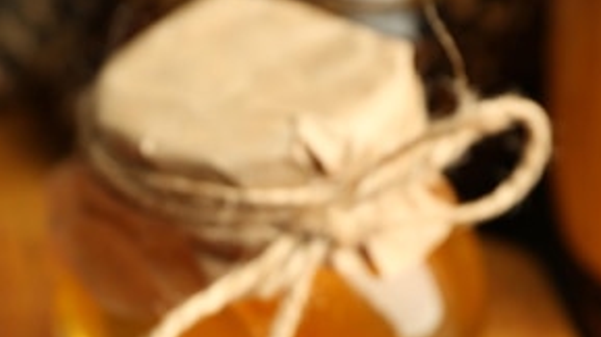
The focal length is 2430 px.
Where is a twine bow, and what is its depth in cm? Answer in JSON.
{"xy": [302, 231], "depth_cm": 41.6}
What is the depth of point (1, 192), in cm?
56.2
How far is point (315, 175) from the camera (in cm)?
41.4
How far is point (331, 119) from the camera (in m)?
0.415
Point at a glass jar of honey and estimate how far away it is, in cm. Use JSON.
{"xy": [269, 244], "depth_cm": 41.7}
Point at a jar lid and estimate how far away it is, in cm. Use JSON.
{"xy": [258, 92], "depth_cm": 42.6}
